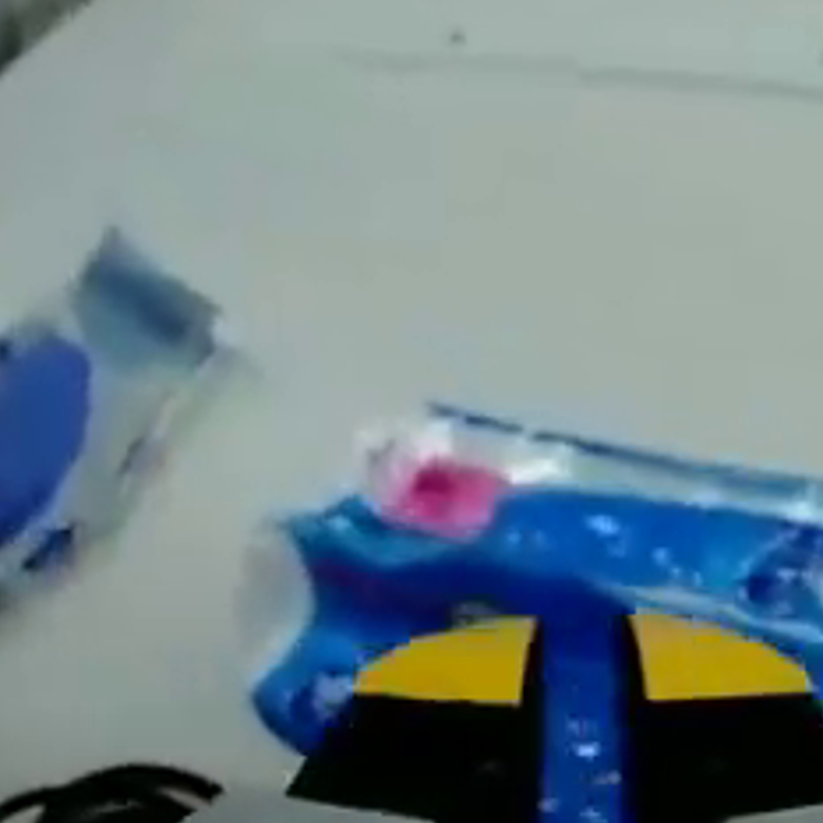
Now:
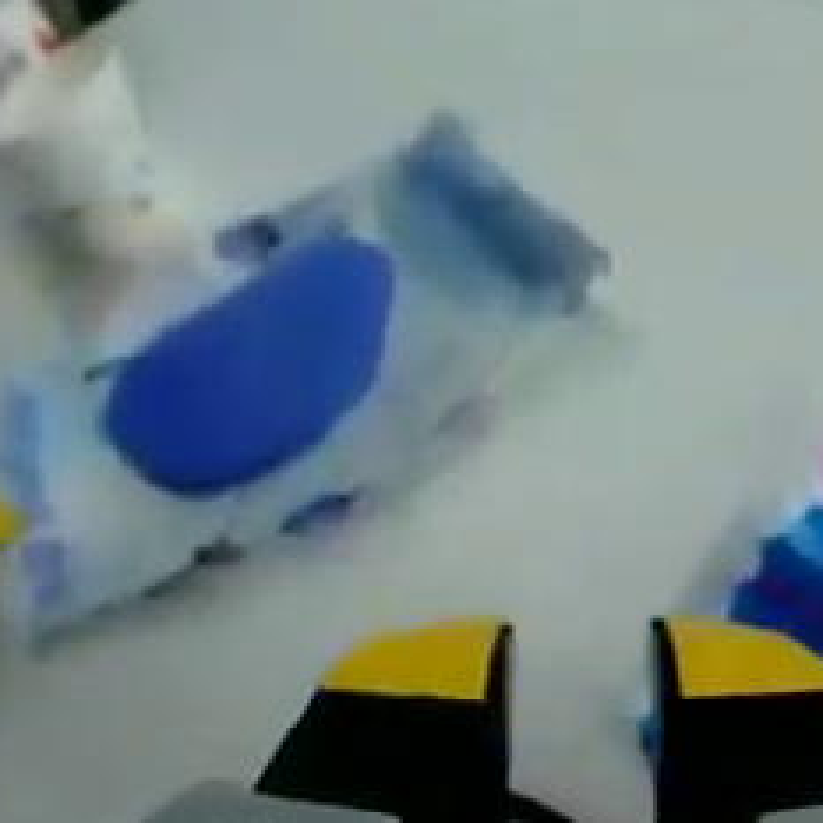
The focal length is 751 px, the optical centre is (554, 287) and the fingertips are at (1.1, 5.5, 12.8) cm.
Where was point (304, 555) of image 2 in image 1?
[46, 590]
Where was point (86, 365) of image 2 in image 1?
out of view
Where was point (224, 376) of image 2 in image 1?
out of view
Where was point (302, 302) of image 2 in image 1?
[27, 396]
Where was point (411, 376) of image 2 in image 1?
[103, 434]
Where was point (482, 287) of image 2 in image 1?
[143, 352]
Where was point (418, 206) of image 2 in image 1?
[98, 302]
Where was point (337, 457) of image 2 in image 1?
[58, 507]
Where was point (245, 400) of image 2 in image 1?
out of view
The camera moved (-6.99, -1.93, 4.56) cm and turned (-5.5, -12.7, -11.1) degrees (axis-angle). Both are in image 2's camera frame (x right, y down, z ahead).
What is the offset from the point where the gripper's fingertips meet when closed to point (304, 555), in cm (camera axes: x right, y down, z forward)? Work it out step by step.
In image 1: (46, 590)
Lens distortion: too large to triangulate
Depth ≈ 18.3 cm
Right of the camera ≈ -6.7 cm
Down from the camera ≈ 7.1 cm
Offset = (right, down, depth) − fingertips = (-6.7, 7.1, 18.3) − (1.1, 5.5, 12.8) = (-7.8, 1.6, 5.5) cm
Is that point where the fingertips would close? no
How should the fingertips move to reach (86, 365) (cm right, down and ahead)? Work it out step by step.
In image 1: out of view, so can't triangulate
Depth ≈ 23.4 cm
Right of the camera ≈ -17.1 cm
Down from the camera ≈ 2.8 cm
Offset = (right, down, depth) − fingertips = (-17.1, 2.8, 23.4) − (1.1, 5.5, 12.8) = (-18.2, -2.7, 10.6) cm
Is that point where the fingertips would close? no
